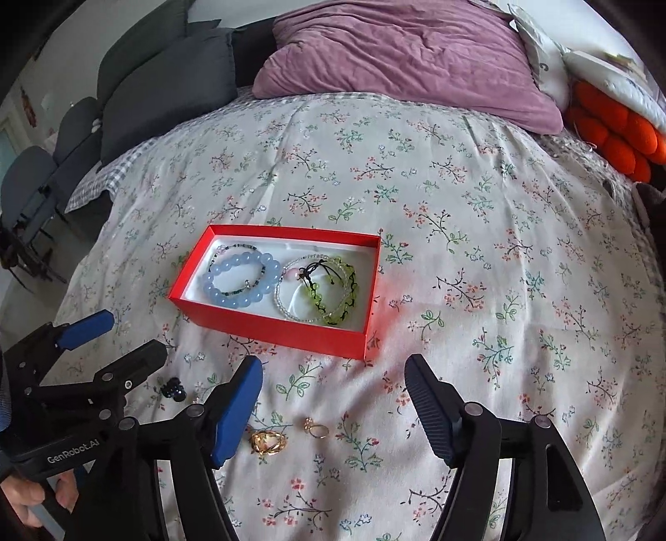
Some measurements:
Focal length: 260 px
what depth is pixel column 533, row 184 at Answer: Pixel column 533, row 184 sits about 29.4 centimetres away.
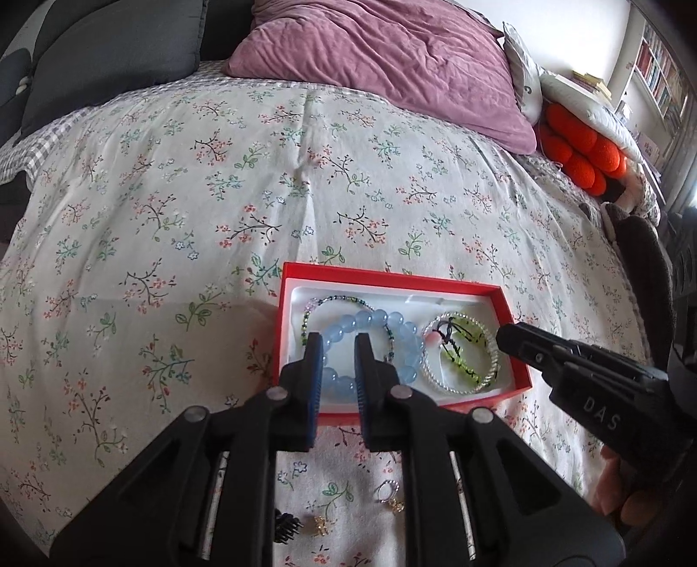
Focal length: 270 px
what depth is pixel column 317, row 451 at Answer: Pixel column 317, row 451 sits about 14.9 centimetres away.
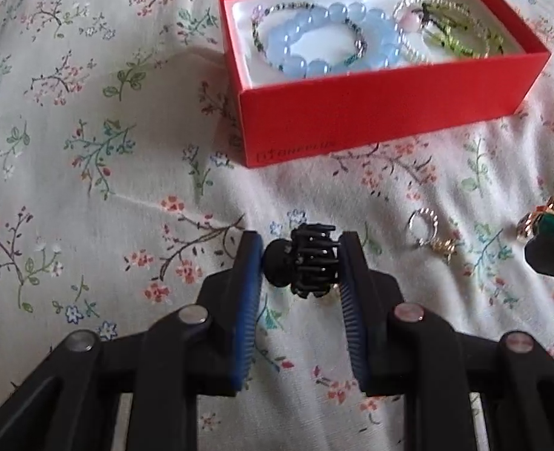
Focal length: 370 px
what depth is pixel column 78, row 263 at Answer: Pixel column 78, row 263 sits about 16.6 centimetres away.
